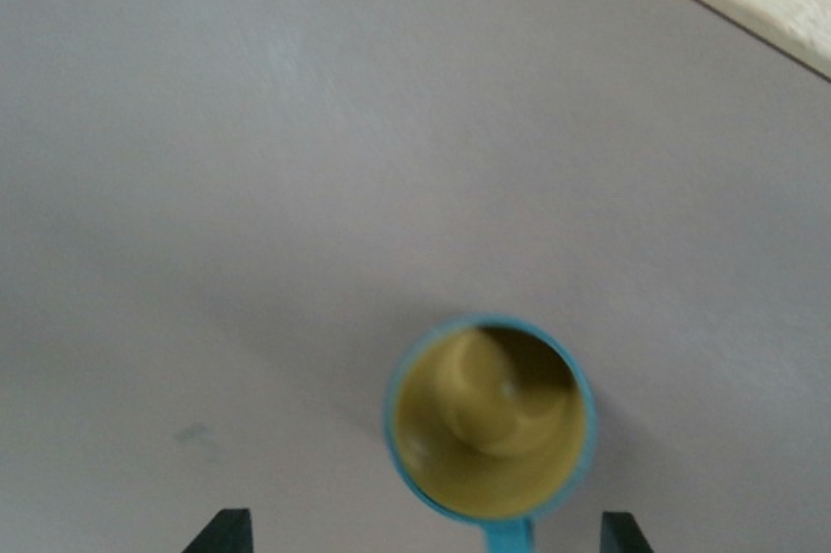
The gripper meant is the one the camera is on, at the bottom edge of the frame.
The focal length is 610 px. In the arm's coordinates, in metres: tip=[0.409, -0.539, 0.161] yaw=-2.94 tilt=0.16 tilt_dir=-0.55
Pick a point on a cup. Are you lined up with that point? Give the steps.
Cup: pixel (488, 409)
Where the gripper would land: (483, 439)
Offset right in the image ≈ 0.002 m
Offset up in the image ≈ 0.016 m
Image right, in the arm's axes = (cos(yaw), sin(yaw)) = (cos(-2.94), sin(-2.94)) = (-0.980, -0.200)
Image up, in the arm's axes = (-sin(yaw), cos(yaw)) = (0.200, -0.980)
Move = offset right × image right + offset up × image up = 0.002 × (-0.980, -0.200) + 0.016 × (0.200, -0.980) = (0.001, -0.016) m
Goal = tip + move = (0.409, -0.539) + (0.001, -0.016) = (0.410, -0.555) m
Length of the move = √(0.001² + (-0.016)²) = 0.016 m
Lined up (within 0.02 m)? 0.016 < 0.02, so yes
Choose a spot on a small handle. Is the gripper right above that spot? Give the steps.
Small handle: pixel (510, 538)
Where the gripper would land: (483, 439)
Offset right in the image ≈ 0.017 m
Offset up in the image ≈ -0.026 m
Image right, in the arm's axes = (cos(yaw), sin(yaw)) = (cos(-2.94), sin(-2.94)) = (-0.980, -0.200)
Image up, in the arm's axes = (-sin(yaw), cos(yaw)) = (0.200, -0.980)
Move = offset right × image right + offset up × image up = 0.017 × (-0.980, -0.200) + (-0.026) × (0.200, -0.980) = (-0.022, 0.022) m
Goal = tip + move = (0.409, -0.539) + (-0.022, 0.022) = (0.387, -0.517) m
Length of the move = √((-0.022)² + 0.022²) = 0.031 m
Lined up (within 0.02 m)? 0.031 ≥ 0.02, so no
